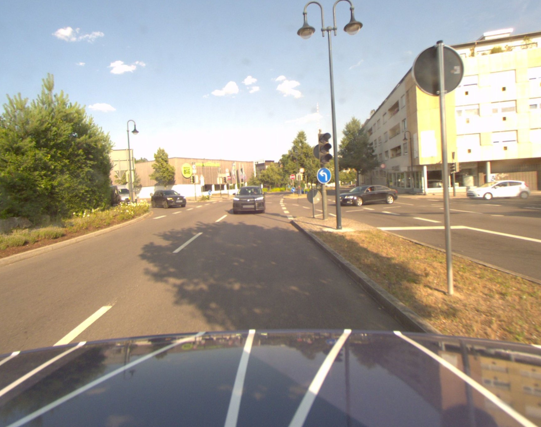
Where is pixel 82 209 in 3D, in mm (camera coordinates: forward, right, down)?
(15889, -11097, -219)

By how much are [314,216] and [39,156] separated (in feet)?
42.0

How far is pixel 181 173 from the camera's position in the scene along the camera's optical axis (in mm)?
56323

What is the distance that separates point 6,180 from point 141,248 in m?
7.37

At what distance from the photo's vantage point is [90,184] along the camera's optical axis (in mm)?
16643

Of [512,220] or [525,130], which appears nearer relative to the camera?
[512,220]

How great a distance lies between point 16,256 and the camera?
21.4ft

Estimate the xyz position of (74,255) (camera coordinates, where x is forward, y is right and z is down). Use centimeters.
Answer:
(731, -524, 110)

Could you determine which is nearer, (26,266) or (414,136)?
(26,266)

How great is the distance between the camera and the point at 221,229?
11190mm

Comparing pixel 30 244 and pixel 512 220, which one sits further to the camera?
pixel 512 220

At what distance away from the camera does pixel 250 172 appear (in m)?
78.4

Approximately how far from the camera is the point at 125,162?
23.1 meters

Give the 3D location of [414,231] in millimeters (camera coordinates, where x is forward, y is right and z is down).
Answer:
(9619, 4646, 545)

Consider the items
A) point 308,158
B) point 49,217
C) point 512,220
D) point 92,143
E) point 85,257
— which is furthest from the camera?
point 308,158

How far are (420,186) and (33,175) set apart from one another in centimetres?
3304

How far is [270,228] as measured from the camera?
431 inches

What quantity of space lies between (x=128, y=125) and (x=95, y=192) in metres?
6.05

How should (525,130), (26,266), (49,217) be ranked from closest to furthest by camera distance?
(26,266) < (49,217) < (525,130)

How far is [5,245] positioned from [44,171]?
7386 mm

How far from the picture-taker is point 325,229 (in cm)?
951

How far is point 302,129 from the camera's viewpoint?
174 ft

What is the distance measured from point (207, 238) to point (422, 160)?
26395mm
